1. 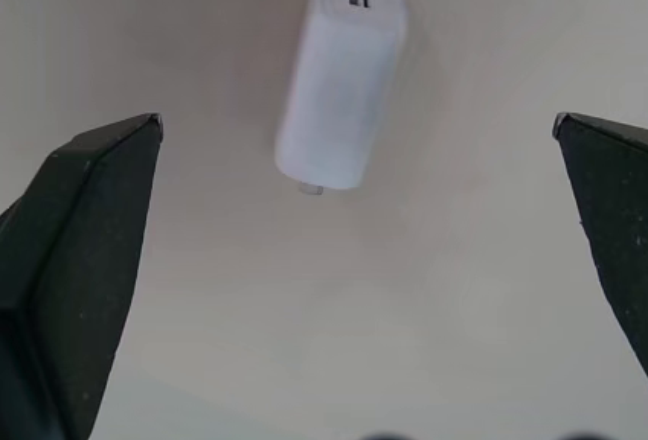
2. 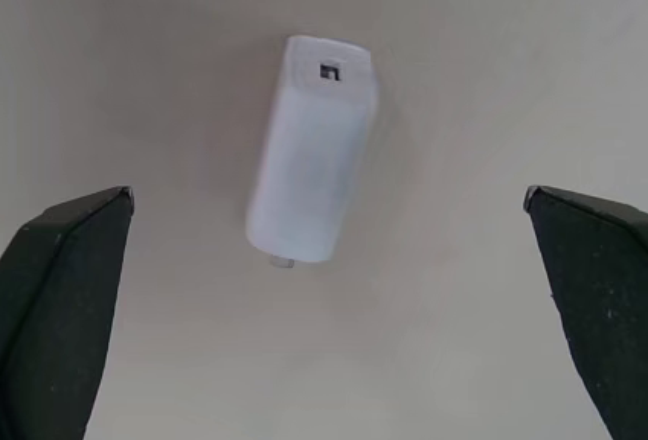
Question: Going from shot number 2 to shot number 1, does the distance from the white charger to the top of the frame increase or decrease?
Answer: decrease

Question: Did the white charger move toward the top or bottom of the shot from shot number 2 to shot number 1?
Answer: top

